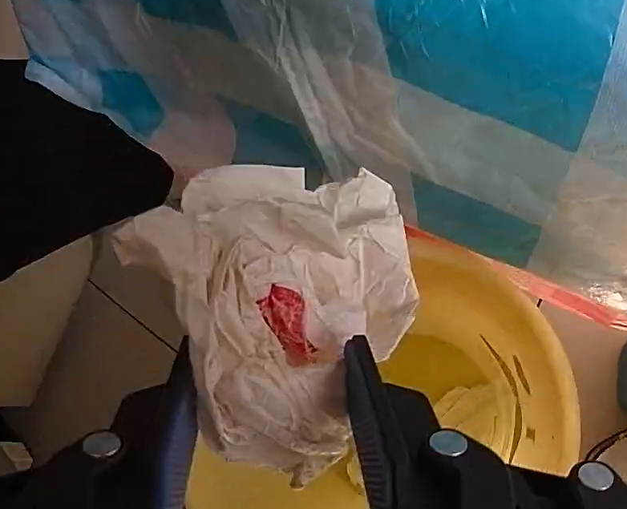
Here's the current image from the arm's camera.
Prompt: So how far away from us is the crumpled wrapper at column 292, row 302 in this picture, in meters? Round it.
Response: I'd estimate 0.12 meters.

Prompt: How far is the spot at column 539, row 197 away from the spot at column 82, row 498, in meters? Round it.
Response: Looks like 0.14 meters.

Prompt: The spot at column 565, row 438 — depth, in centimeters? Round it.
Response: Estimated at 20 centimeters.

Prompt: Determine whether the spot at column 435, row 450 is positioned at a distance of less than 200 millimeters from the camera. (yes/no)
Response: yes

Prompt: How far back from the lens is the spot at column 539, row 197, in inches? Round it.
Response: 5 inches, roughly.

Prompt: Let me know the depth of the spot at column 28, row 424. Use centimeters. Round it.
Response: It's about 58 centimeters away.

